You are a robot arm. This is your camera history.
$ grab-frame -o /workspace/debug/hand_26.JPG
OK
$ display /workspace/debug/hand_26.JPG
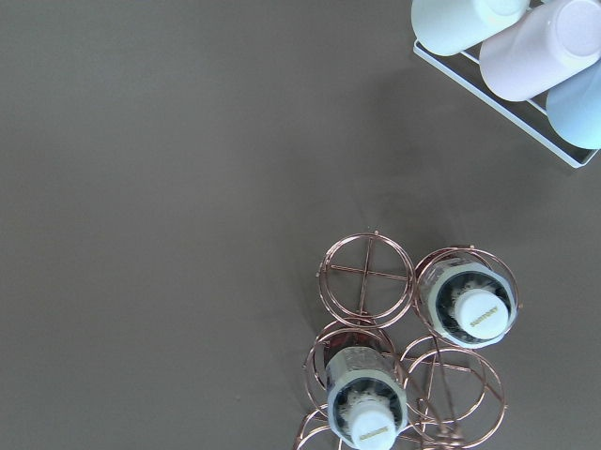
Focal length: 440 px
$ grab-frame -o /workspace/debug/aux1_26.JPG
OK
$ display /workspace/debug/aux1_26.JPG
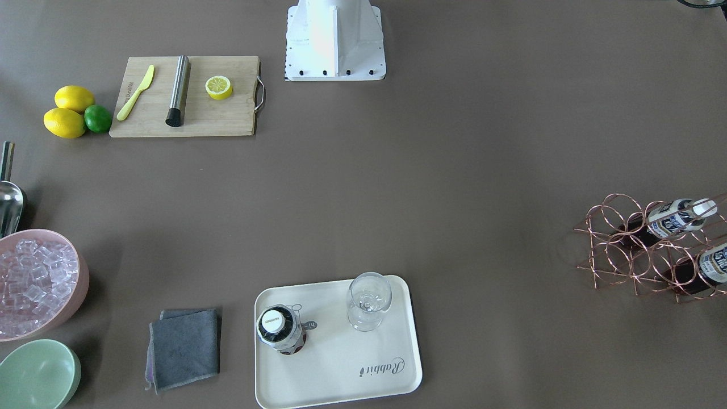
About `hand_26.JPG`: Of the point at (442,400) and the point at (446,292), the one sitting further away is the point at (442,400).
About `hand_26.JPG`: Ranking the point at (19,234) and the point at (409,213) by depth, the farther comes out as the point at (19,234).
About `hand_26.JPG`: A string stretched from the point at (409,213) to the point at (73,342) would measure 0.44 meters.
